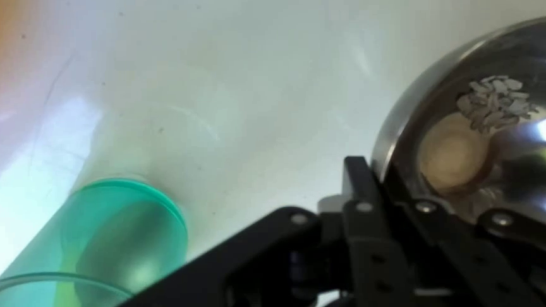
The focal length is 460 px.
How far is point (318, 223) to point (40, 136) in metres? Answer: 0.152 m
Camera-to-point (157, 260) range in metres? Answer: 0.198 m
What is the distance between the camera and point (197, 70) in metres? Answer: 0.201 m
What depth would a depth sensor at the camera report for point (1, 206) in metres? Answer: 0.230 m
